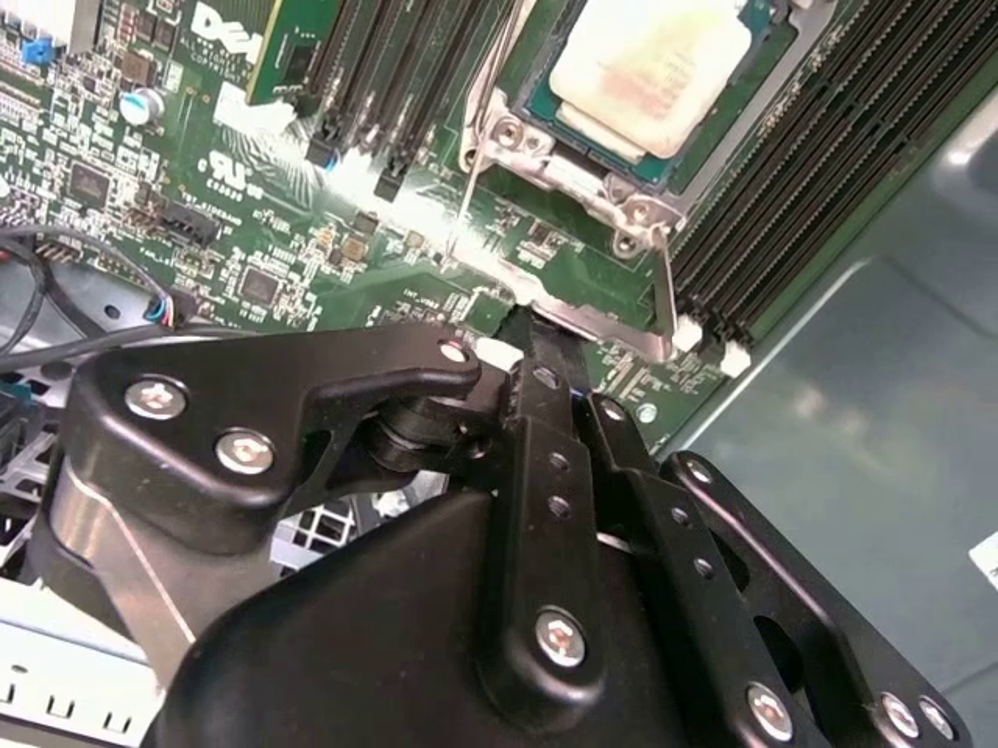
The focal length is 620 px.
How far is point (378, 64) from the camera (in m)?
0.170
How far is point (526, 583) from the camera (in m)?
0.066
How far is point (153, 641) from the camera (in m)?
0.062
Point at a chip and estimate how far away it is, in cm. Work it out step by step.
Pixel: (88, 187)
Opposite edges: (69, 180), (107, 193)
Size in the image = sqrt((107 - 69)**2 + (193 - 180)**2) = 40 px
Physical size ~ 1.2 cm
Distance from the camera = focal length * physical size / size in the image = 620 * 1.2 / 40 = 18.6 cm
